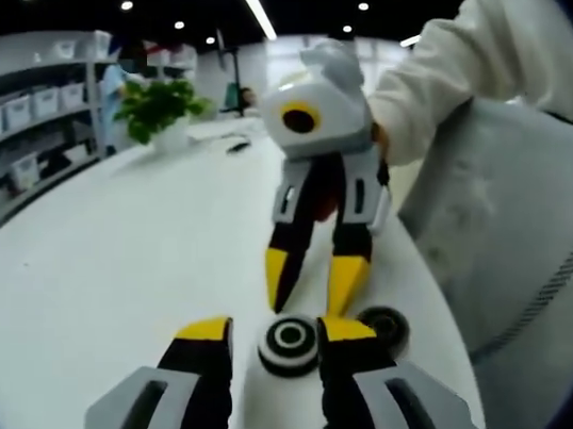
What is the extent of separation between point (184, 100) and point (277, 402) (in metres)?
0.811

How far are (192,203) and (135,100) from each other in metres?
0.560

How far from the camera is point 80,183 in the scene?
1.853ft

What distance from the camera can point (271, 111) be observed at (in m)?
0.145

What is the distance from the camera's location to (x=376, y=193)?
14.6cm

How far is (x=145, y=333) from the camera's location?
138 millimetres

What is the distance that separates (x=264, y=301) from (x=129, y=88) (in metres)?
0.811

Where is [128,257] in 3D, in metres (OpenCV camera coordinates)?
(-0.192, 0.053, 0.224)

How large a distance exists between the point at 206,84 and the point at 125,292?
509.2 cm

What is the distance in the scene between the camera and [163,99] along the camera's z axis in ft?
1.962

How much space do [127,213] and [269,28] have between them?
4.737m

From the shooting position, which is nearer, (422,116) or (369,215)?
(369,215)

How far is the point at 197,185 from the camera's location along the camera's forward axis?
0.416 meters

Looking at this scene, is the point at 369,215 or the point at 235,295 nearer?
the point at 369,215

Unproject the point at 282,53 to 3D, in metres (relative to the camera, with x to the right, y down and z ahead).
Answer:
(-0.019, -3.506, 4.045)

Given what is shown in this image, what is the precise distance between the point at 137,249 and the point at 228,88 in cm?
201.1

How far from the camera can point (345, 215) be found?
151 millimetres

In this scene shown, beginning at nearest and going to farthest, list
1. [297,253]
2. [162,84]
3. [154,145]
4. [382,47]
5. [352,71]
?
1. [352,71]
2. [297,253]
3. [162,84]
4. [154,145]
5. [382,47]

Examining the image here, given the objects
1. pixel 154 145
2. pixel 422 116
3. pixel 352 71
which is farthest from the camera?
pixel 154 145

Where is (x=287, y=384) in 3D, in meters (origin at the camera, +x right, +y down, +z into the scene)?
(0.002, 0.107, 0.113)

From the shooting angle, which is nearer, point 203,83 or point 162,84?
point 162,84

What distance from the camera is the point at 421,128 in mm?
221

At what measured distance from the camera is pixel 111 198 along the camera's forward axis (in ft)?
1.299
